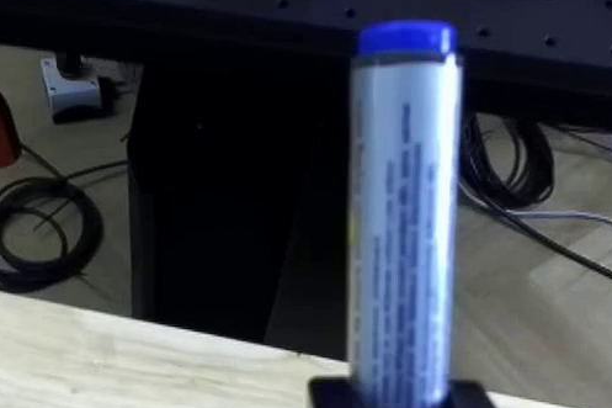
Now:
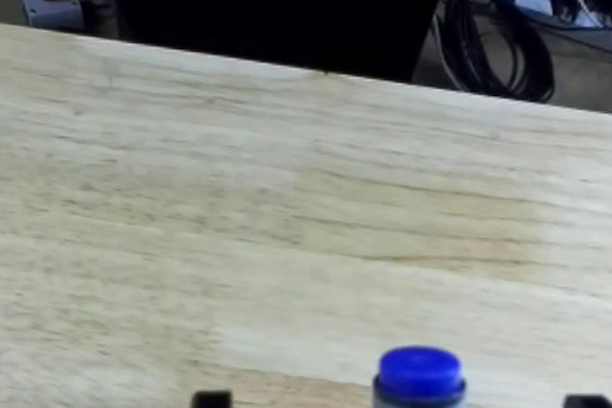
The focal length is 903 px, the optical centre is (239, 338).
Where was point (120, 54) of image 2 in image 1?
[115, 330]
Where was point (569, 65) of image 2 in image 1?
[569, 163]
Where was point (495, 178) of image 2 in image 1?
out of view
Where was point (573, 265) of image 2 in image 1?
out of view
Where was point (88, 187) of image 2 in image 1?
out of view
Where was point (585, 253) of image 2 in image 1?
out of view
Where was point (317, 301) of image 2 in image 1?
out of view
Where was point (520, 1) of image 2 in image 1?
hidden
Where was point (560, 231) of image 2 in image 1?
out of view
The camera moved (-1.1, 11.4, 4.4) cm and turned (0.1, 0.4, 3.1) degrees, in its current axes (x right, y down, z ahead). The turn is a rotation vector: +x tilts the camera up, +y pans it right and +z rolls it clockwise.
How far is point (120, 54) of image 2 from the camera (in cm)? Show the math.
Match in image 1: (115, 330)
Lens distortion: small
With the camera's turn undone = (115, 330) rotated by (-0.1, -0.4, -3.1) degrees = (108, 338)
Disparity in y = 338 - 54 = 284 px
Pixels from centre = 338 - 338 = 0 px
Depth = (focal length * move down - pixels from centre * move ahead) / disparity = (903 * 11.4 - 0 * 4.4) / 284 = (10294.2 - 0) / 284 = 10294.2 / 284 = 36.2 cm
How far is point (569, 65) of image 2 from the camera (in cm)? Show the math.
Match in image 1: (569, 163)
Lens distortion: small
With the camera's turn undone = (569, 163) rotated by (-0.1, -0.4, -3.1) degrees = (552, 148)
Disparity in y = 148 - 65 = 83 px
Pixels from centre = 148 - 338 = -190 px
Depth = (focal length * move down - pixels from centre * move ahead) / disparity = (903 * 11.4 - (-190) * 4.4) / 83 = (10294.2 - (-836)) / 83 = 11130.2 / 83 = 134.1 cm
